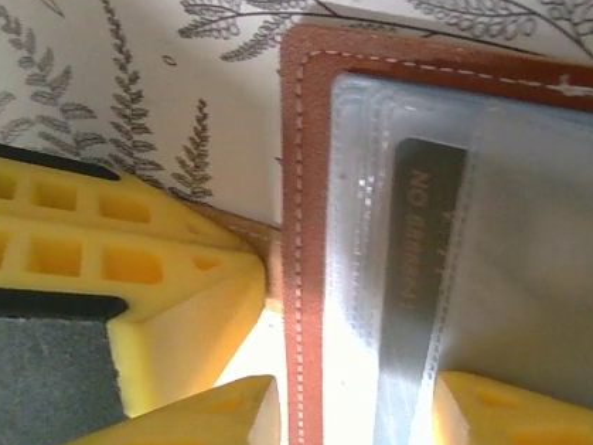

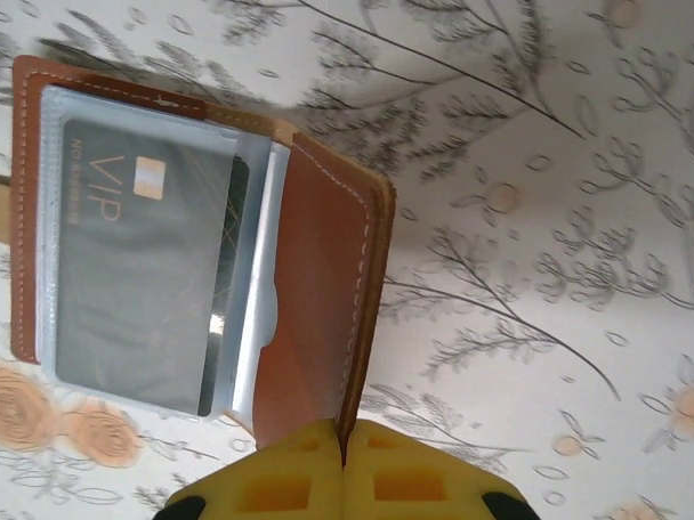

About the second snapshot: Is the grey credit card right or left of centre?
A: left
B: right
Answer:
A: left
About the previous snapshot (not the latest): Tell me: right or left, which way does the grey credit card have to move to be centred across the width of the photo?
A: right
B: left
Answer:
B: left
